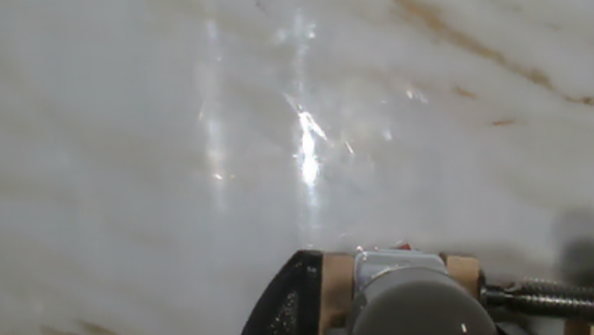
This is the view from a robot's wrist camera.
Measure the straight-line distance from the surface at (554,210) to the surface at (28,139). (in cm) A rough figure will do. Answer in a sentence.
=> They're about 26 centimetres apart.
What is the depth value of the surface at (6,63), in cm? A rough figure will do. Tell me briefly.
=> 32 centimetres or so.
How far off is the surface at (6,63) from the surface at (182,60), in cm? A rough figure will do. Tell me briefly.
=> Approximately 9 centimetres.
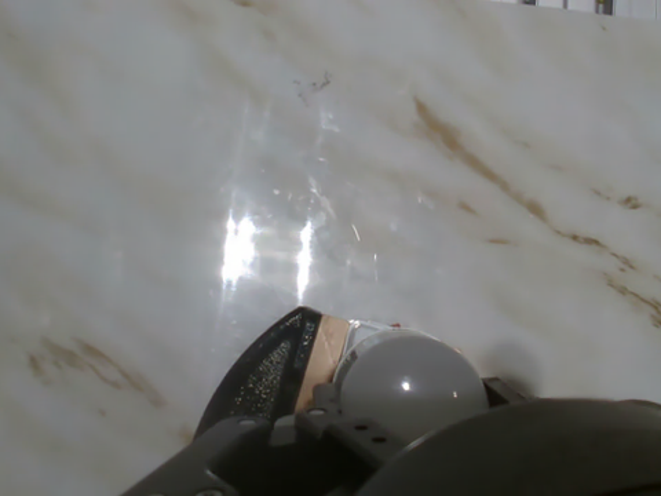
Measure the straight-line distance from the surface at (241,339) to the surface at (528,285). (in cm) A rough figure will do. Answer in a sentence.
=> They're about 16 centimetres apart.
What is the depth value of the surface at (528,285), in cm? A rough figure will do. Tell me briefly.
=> 34 centimetres or so.
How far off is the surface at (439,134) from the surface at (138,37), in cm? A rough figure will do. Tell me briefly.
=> Approximately 18 centimetres.
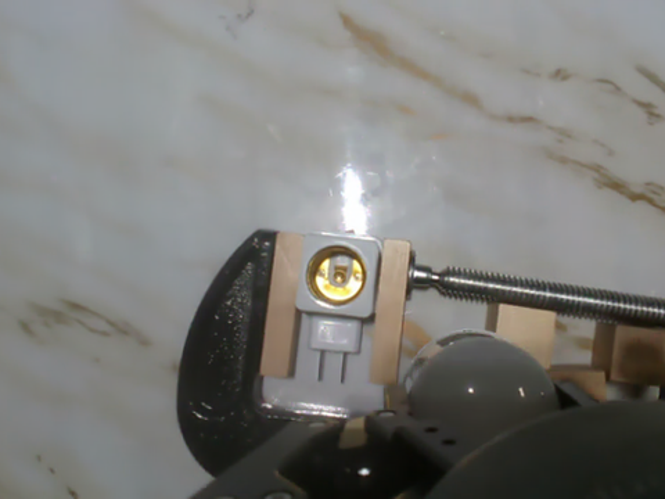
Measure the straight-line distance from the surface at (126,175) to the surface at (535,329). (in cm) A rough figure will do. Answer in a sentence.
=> They're about 24 centimetres apart.
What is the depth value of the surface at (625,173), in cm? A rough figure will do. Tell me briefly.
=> 34 centimetres or so.
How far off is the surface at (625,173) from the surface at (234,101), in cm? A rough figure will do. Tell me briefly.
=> Approximately 22 centimetres.
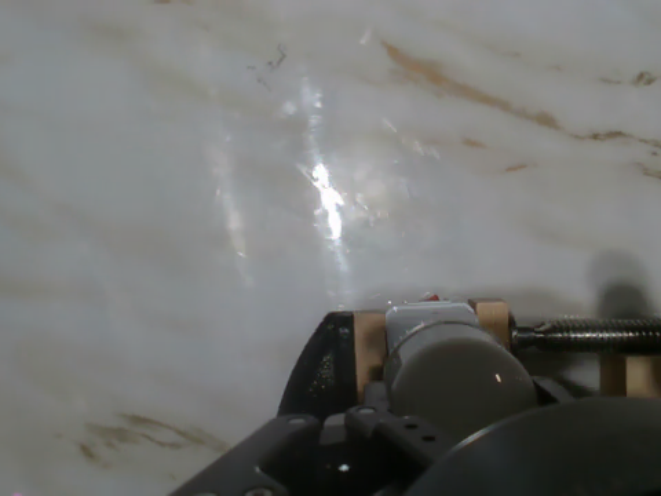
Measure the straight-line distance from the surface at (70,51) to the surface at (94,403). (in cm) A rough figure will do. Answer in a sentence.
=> They're about 18 centimetres apart.
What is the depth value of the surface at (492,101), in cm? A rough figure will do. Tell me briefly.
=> 31 centimetres or so.
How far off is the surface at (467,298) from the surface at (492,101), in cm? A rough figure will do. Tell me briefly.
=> Approximately 10 centimetres.
